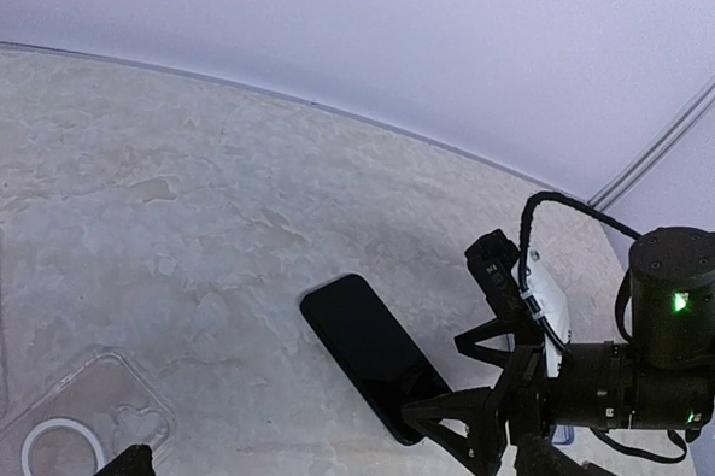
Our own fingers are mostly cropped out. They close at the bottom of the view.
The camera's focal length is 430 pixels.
The arm's lateral step to align the jaws with the black phone located at (346, 313) is 13 mm to the right.
The axial distance from the jaws to the black phone located at (346, 313) is 233 mm.
